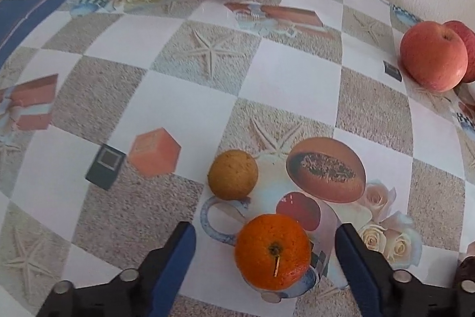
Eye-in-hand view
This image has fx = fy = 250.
If the orange at (273, 245) and the small brown fruit at (233, 176) were both measured, the longer would be the orange.
The way the small brown fruit at (233, 176) must go, vertically in the frame, to land at the orange at (273, 245) is down.
